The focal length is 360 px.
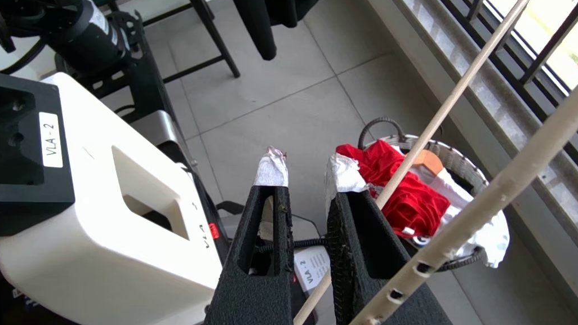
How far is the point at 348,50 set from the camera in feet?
5.01

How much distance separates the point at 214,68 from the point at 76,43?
3.799ft

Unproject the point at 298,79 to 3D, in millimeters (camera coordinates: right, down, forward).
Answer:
(39, -338, 1514)

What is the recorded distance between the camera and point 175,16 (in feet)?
5.75

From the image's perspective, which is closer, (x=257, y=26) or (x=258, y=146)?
(x=257, y=26)

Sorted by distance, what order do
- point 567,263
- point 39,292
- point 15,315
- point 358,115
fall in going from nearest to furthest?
point 39,292
point 15,315
point 567,263
point 358,115

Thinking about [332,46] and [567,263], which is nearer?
[567,263]

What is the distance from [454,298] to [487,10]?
33.57 inches

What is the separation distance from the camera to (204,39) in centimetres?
167.4

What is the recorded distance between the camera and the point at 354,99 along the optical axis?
143.2 centimetres

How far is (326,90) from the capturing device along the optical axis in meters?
1.47

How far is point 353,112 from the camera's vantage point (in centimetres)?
141.0

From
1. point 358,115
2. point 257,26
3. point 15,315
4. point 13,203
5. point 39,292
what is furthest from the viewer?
point 358,115

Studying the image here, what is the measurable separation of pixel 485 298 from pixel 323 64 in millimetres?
1020

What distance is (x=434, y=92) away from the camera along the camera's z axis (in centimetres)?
128.7

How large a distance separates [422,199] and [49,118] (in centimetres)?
79.7

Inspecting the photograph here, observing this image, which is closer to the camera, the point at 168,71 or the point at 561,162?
the point at 561,162

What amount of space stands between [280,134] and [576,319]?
42.30 inches

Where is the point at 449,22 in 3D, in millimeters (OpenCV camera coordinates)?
(496, -431, 1164)

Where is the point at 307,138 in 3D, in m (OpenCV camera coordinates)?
(0.068, -0.088, 1.397)

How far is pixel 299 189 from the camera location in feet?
4.33

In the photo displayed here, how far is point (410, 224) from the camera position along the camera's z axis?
2.749 feet

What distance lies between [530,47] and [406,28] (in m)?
0.41
